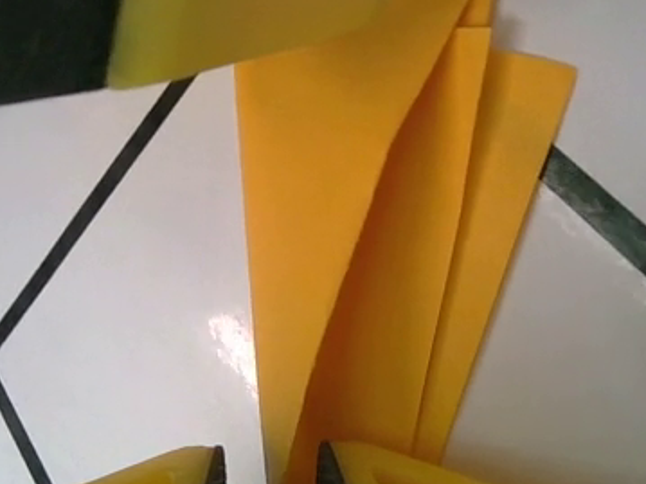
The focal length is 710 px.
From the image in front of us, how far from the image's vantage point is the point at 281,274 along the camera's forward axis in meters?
0.10

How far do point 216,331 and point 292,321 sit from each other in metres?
0.02

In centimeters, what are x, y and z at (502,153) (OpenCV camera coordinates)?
(2.2, -1.1, 8.8)

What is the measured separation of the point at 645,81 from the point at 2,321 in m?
0.12

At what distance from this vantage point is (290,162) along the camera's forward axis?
99 mm

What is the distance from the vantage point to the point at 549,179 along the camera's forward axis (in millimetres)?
87

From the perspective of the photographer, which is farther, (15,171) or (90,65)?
(15,171)

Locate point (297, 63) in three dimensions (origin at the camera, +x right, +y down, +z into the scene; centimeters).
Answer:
(-0.4, -2.5, 9.9)

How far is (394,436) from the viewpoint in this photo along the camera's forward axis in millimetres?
93

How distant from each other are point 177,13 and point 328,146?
0.152ft

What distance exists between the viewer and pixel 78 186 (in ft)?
0.42

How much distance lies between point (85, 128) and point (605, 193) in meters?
0.09

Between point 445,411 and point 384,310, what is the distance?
0.048ft

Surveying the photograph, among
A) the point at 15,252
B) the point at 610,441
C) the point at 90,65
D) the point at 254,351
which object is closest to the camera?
the point at 90,65

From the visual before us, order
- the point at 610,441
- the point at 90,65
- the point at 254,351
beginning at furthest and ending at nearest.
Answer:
the point at 254,351
the point at 610,441
the point at 90,65

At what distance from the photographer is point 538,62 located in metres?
0.09

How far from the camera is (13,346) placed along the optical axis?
13.4 cm

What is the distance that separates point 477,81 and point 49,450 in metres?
0.10

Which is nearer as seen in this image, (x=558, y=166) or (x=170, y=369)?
(x=558, y=166)

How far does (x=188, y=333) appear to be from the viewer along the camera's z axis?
0.11 metres

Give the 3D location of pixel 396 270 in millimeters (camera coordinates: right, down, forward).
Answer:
(9, 4, 93)

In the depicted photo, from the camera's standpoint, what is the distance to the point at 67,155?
12.9 centimetres

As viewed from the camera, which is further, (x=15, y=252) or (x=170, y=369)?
(x=15, y=252)
